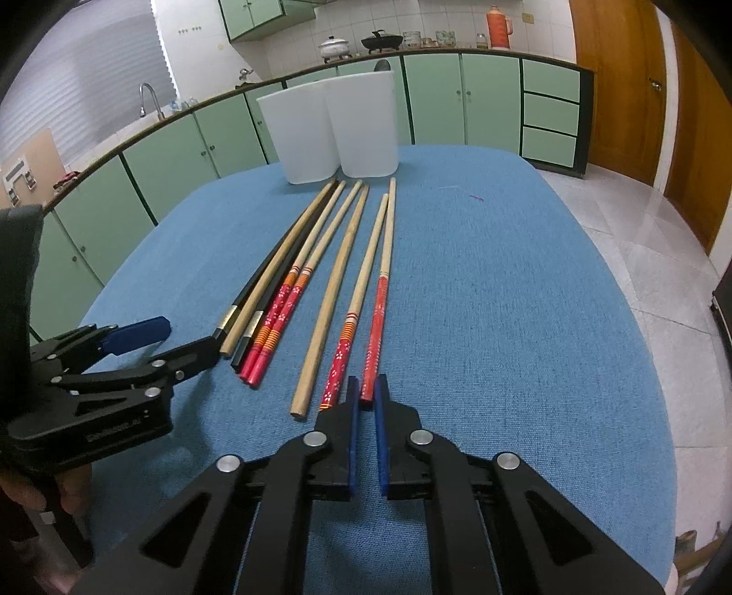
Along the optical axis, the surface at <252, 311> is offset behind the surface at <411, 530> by 92mm.
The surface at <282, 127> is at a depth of 255mm.
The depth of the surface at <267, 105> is 231mm.
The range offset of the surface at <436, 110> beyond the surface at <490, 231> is 1223mm.
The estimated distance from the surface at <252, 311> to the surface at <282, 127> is 221mm.
